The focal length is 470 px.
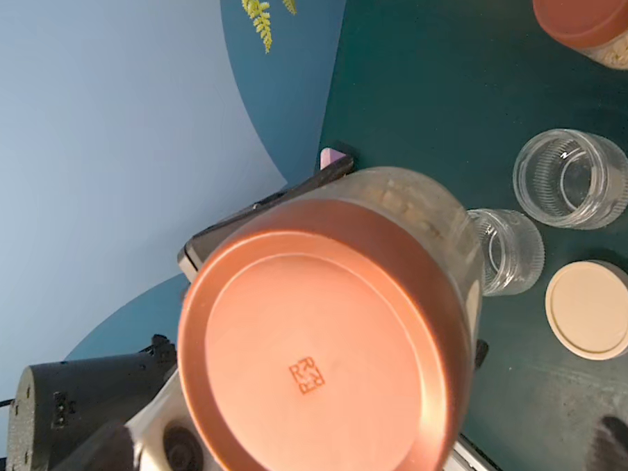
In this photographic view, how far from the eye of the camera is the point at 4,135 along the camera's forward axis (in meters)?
0.617

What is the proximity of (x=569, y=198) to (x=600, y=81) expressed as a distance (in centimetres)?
10.7

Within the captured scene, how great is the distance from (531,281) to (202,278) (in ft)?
1.346

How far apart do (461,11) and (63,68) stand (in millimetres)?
514

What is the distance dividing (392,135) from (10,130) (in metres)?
0.496

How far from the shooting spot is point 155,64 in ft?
2.191

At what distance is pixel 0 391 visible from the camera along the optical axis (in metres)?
0.752

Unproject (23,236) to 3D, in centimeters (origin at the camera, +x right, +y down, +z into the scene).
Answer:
(-39.5, -0.3, 67.7)

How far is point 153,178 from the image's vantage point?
731 mm

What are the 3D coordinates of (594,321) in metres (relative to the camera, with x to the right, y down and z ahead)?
(0.247, 0.069, 0.401)

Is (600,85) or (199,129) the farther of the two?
(199,129)

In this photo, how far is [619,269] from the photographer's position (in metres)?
0.391

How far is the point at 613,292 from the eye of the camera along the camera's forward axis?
388 mm

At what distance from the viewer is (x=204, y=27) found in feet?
2.223

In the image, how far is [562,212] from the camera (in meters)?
0.402

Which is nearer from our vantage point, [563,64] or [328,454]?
[328,454]

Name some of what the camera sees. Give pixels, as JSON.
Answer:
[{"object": "red-lidded jar", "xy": [446, 219]}]
